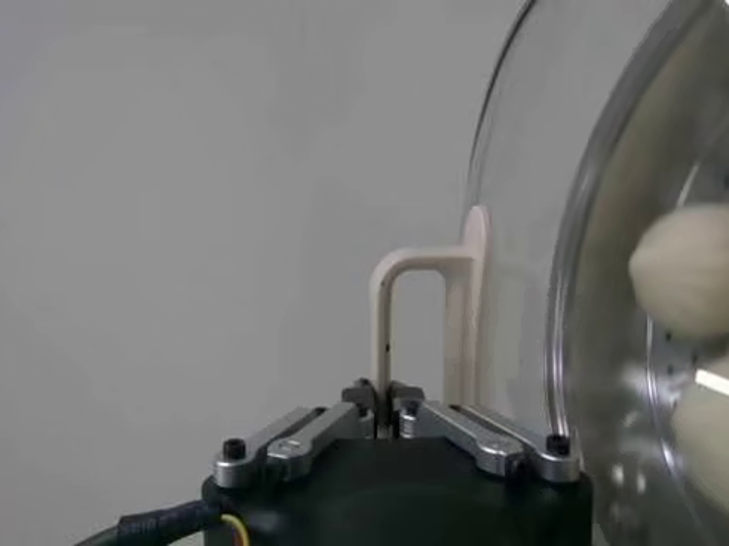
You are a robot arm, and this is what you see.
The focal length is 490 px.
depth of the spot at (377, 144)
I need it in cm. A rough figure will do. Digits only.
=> 51
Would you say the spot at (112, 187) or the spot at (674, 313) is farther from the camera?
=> spot at (112, 187)
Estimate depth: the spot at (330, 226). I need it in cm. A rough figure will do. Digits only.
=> 53
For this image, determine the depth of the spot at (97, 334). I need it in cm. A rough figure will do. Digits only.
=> 56
